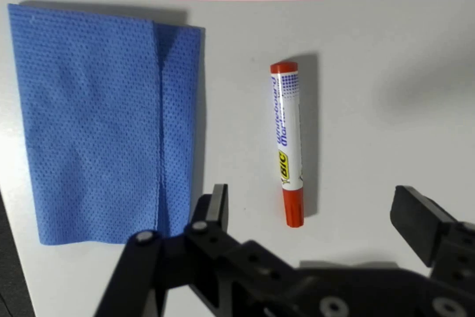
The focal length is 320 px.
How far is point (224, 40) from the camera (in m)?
0.235
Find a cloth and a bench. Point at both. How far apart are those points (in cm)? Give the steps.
Cloth: pixel (100, 132), depth ≈ 24.7 cm
Bench: pixel (367, 145), depth ≈ 26.4 cm
Offset across the image ≈ 21.2 cm
Depth offset = 26.4 − 24.7 = 1.7 cm
Distance = √(offset across the image² + depth offset²) = √(21.2² + 1.7²) = 21.3 cm
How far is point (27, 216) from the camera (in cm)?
28.4
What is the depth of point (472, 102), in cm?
25.4
